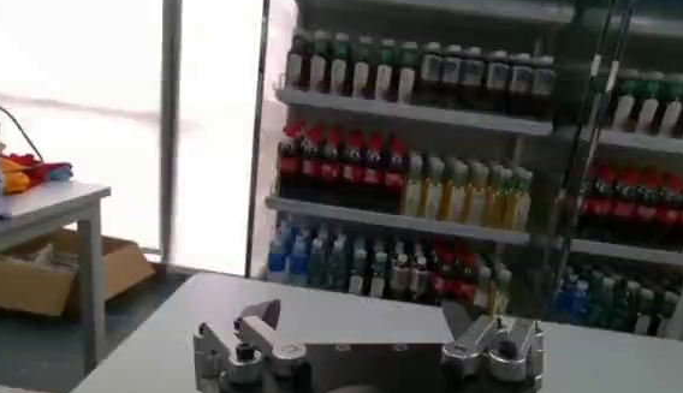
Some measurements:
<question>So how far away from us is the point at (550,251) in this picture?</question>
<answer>1.22 m</answer>
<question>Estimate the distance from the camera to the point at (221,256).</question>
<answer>2.13 m</answer>
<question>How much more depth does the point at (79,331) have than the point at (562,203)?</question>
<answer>0.50 m</answer>
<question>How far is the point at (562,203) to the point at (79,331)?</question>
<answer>1.95 m</answer>
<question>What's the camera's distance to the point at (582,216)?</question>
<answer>1.31 m</answer>
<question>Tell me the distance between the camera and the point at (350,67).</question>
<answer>1.29 m</answer>
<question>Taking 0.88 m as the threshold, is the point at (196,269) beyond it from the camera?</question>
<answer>yes</answer>
